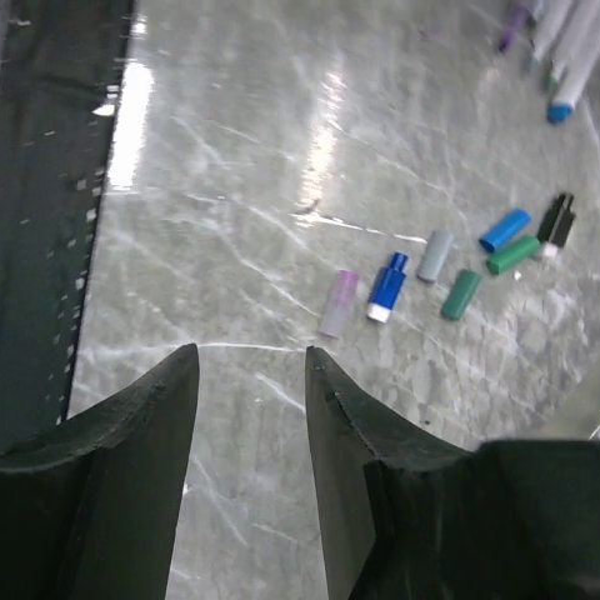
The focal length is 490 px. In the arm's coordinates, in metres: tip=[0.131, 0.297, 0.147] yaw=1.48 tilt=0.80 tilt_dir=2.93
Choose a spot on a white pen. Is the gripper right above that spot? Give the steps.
White pen: pixel (570, 93)
Going straight down, the gripper lands at: (232, 310)
Offset right in the picture ≈ 0.201 m
Offset up in the picture ≈ 0.128 m
Picture right, in the arm's axes = (cos(yaw), sin(yaw)) = (cos(1.48), sin(1.48)) = (0.091, 0.996)
Picture up, in the arm's axes = (-sin(yaw), cos(yaw)) = (-0.996, 0.091)
Move = offset right × picture right + offset up × picture up = 0.201 × (0.091, 0.996) + 0.128 × (-0.996, 0.091) = (-0.109, 0.212) m
Goal = tip + move = (0.131, 0.297) + (-0.109, 0.212) = (0.022, 0.509) m
Length of the move = √((-0.109)² + 0.212²) = 0.238 m
Lined up (within 0.02 m)? 0.238 ≥ 0.02, so no
